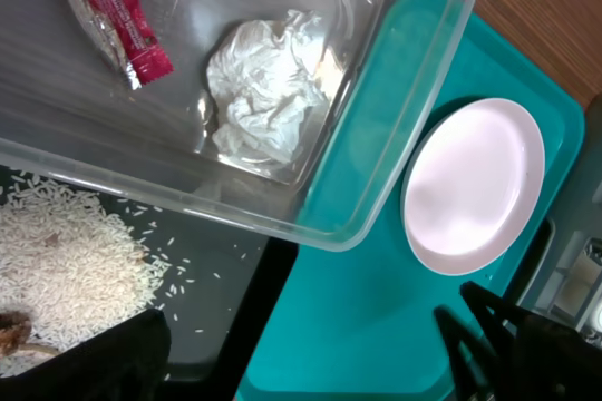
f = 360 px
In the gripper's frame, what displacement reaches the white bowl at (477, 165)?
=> Right: 14.1cm; down: 6.1cm; forward: 28.7cm.
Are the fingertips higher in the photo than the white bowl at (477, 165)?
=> No.
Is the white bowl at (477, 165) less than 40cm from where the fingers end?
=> Yes.
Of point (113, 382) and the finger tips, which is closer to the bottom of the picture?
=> Point (113, 382).
